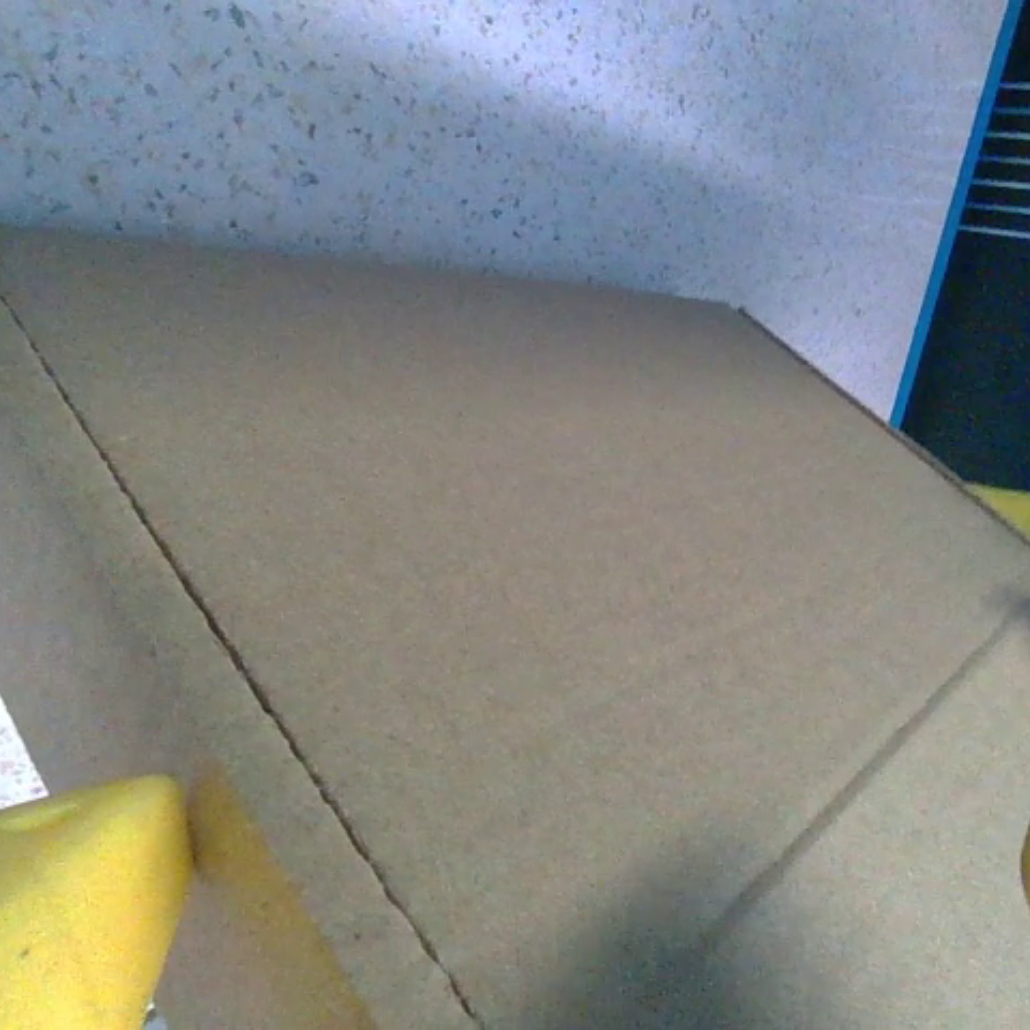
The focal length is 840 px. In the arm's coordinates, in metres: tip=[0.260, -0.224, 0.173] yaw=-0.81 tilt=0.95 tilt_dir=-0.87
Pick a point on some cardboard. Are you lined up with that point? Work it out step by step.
Cardboard: pixel (584, 681)
Going straight down, the gripper lands at: (496, 760)
Error right in the picture ≈ 0.023 m
Error up in the picture ≈ -0.006 m, ignoring height (the point only appears above the landing spot because of the viewpoint)
Picture right, in the arm's axes = (cos(yaw), sin(yaw)) = (cos(-0.81), sin(-0.81)) = (0.689, -0.724)
Picture up, in the arm's axes = (-sin(yaw), cos(yaw)) = (0.724, 0.689)
Move = error right * picture right + error up * picture up = 0.023 * (0.689, -0.724) + (-0.006) * (0.724, 0.689) = (0.012, -0.021) m
Goal = tip + move = (0.260, -0.224) + (0.012, -0.021) = (0.272, -0.245) m
Distance to move = sqrt(0.012^2 + (-0.021)^2) = 0.024 m
Lined up (within 0.02 m)? 0.024 >= 0.02, so no
